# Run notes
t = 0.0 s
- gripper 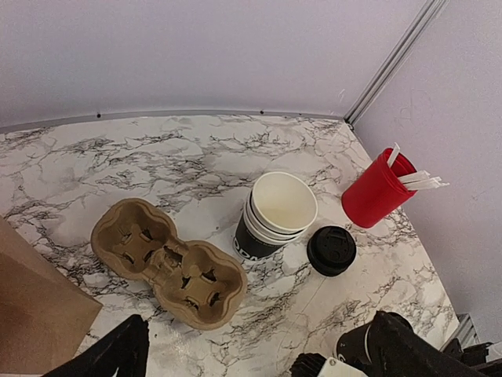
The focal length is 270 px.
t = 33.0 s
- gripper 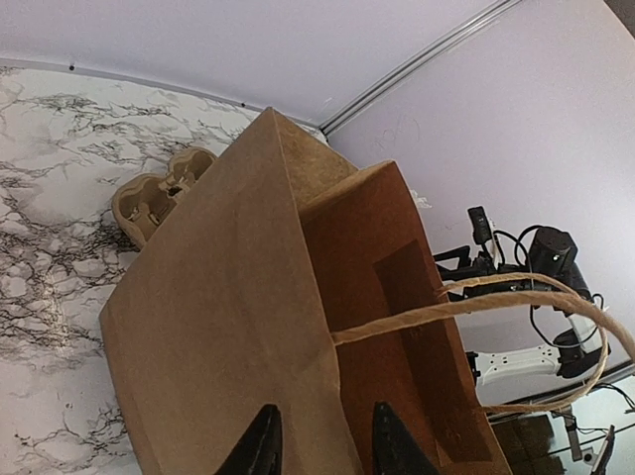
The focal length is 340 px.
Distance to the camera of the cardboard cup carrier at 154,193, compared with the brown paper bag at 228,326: farther.
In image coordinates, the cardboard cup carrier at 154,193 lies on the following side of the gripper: left.
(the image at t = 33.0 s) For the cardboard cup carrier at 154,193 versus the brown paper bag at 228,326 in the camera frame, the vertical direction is up.
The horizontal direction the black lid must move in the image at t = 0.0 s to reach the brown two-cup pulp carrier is left.
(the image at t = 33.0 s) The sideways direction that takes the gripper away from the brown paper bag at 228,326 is right.
